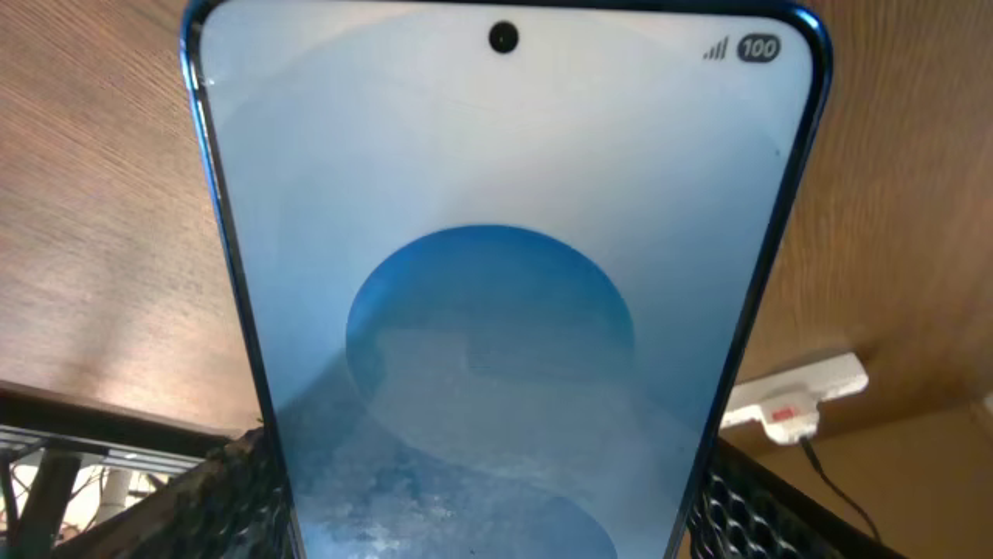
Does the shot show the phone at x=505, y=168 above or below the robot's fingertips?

In the shot, the phone at x=505, y=168 is above the robot's fingertips.

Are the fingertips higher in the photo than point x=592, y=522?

Yes.

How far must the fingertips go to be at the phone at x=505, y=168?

Something like 0.06 m.

